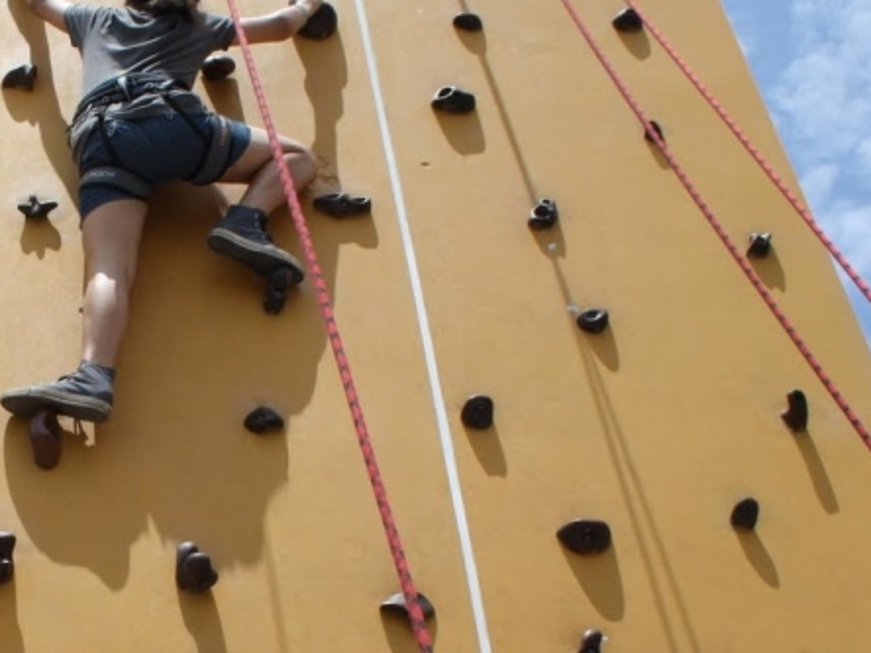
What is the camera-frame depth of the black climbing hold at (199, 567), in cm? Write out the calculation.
Edge pixels: (194, 543), (194, 593)
Actual span across the line of sight ≈ 9.0 cm
Apparent span = 593 − 543 = 50 px
Focal length ≈ 1700 px
Distance = focal length × actual span ÷ apparent span = 1700 × 9.0 ÷ 50 = 306.0 cm
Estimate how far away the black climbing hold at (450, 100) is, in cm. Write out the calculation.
Edge pixels: (431, 99), (475, 105)
Actual span across the line of sight ≈ 10.3 cm
Apparent span = √((475 − 431)² + (105 − 99)²) = 44 px
Distance = focal length × actual span ÷ apparent span = 1700 × 10.3 ÷ 44 = 398.0 cm
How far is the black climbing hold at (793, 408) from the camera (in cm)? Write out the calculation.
Edge pixels: (799, 389), (792, 432)
Actual span across the line of sight ≈ 8.8 cm
Apparent span = √((799 − 792)² + (432 − 389)²) = 44 px
Distance = focal length × actual span ÷ apparent span = 1700 × 8.8 ÷ 44 = 340.0 cm
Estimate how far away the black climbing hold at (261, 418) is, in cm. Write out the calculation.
Edge pixels: (243, 421), (285, 421)
Actual span across the line of sight ≈ 8.1 cm
Apparent span = 285 − 243 = 42 px
Distance = focal length × actual span ÷ apparent span = 1700 × 8.1 ÷ 42 = 327.9 cm
